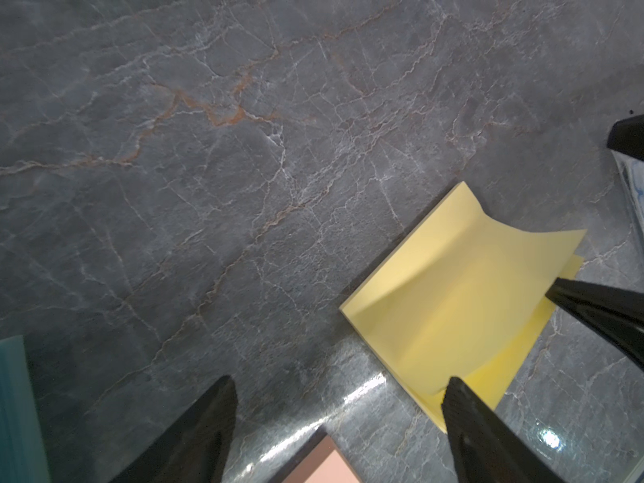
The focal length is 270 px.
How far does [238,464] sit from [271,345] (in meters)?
0.047

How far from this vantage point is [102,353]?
0.109 metres

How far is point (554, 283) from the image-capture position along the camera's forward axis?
0.116 m

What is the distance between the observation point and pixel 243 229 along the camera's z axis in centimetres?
12.6

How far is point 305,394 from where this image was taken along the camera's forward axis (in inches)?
4.99

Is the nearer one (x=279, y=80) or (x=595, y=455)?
(x=279, y=80)

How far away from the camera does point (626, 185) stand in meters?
0.205

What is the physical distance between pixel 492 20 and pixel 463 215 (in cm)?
13.7

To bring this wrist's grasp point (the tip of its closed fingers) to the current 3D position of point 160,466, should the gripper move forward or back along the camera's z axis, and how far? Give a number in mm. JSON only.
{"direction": "back", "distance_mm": 32}

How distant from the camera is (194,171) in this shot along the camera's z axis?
0.123 meters

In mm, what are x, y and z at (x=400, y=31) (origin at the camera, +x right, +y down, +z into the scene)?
(48, -119, 159)

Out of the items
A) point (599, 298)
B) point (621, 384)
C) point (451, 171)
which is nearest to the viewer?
point (599, 298)

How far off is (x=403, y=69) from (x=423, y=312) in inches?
5.20

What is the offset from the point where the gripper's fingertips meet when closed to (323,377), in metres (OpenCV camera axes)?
(-0.004, 0.011, 0.034)

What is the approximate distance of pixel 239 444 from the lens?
0.387ft

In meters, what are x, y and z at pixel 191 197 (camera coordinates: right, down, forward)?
(-0.057, -0.018, 0.122)

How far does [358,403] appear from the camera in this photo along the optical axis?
0.133 meters

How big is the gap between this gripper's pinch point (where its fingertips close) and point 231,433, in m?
0.039

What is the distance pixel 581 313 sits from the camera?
109 millimetres

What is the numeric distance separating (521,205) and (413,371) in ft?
0.423

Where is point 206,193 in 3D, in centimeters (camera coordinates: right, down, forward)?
(-5.1, -2.0, 12.3)

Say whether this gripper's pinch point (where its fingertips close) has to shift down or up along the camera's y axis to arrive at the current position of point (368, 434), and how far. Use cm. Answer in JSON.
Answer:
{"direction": "down", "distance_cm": 4.0}

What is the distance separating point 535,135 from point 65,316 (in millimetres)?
276

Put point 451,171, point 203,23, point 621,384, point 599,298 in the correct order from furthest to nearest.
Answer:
1. point 621,384
2. point 451,171
3. point 203,23
4. point 599,298

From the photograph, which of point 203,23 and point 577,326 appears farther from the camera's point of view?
point 577,326

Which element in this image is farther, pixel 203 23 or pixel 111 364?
pixel 203 23

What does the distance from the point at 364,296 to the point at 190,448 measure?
8.8cm
